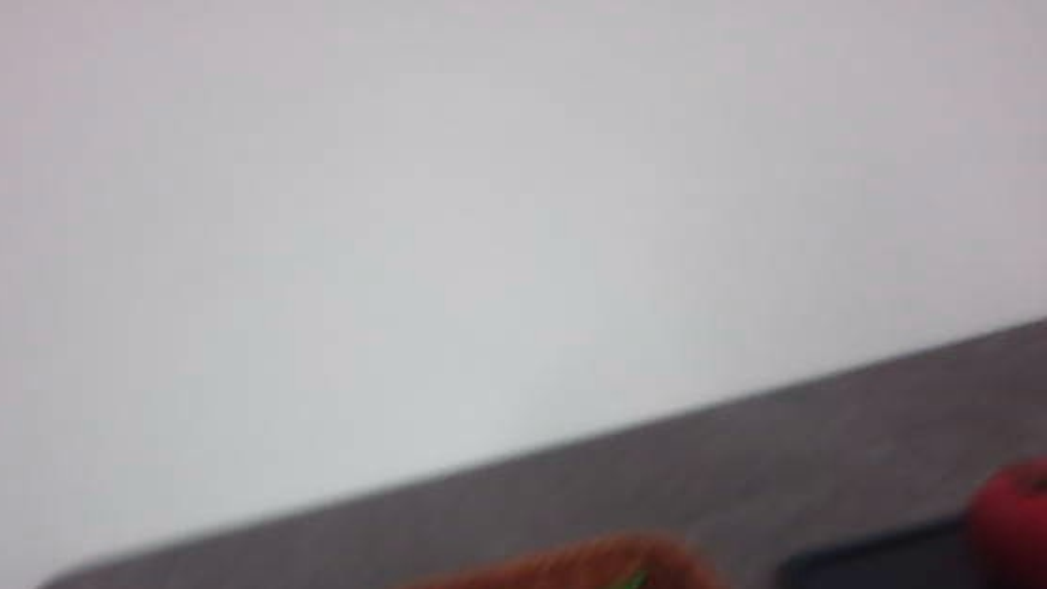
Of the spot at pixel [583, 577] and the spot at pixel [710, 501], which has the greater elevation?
the spot at pixel [583, 577]

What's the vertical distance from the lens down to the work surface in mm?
330 mm

